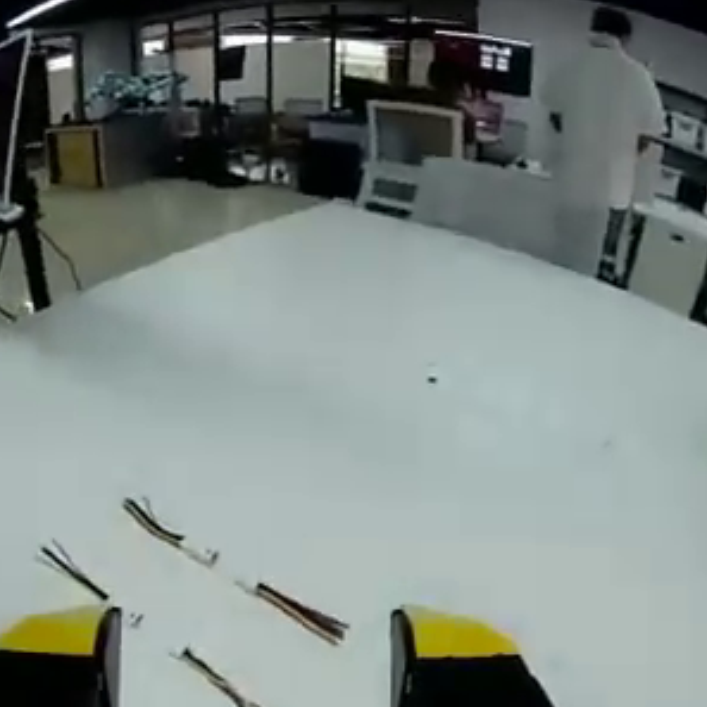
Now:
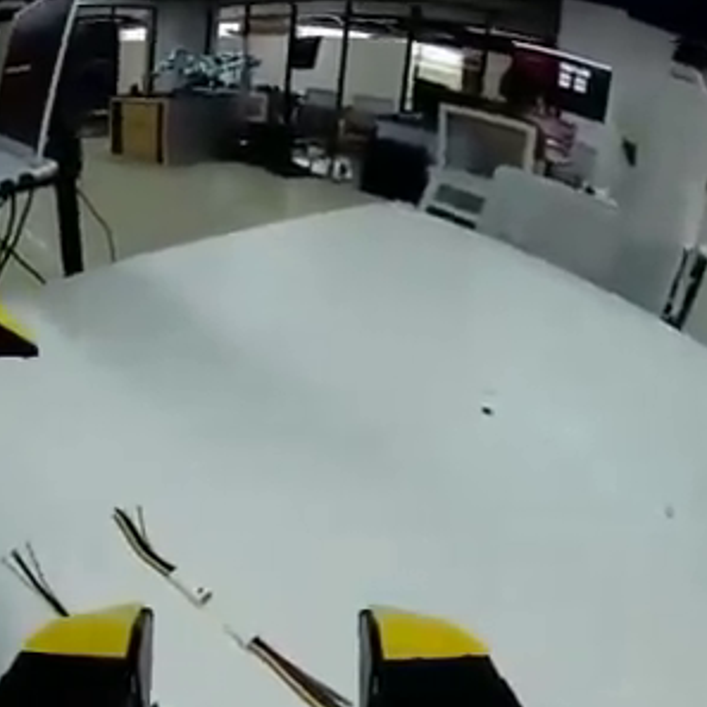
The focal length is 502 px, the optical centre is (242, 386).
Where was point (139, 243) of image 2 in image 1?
[101, 271]
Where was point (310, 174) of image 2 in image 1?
[248, 182]
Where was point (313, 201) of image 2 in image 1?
[254, 208]
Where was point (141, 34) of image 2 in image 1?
[68, 62]
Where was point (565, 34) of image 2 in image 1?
[484, 15]
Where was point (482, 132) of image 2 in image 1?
[410, 123]
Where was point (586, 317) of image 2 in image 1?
[521, 287]
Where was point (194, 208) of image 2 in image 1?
[138, 229]
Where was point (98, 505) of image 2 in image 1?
[108, 500]
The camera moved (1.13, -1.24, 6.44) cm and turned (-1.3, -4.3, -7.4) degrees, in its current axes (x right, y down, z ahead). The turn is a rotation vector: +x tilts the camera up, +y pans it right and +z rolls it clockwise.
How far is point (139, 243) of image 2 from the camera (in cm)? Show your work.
Same point in image 1: (101, 271)
Lens distortion: too large to triangulate
Depth by eye ~ 268.6 cm
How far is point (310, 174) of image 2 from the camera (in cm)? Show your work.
Same point in image 1: (248, 182)
Lens distortion: too large to triangulate
Depth by eye ~ 423.6 cm
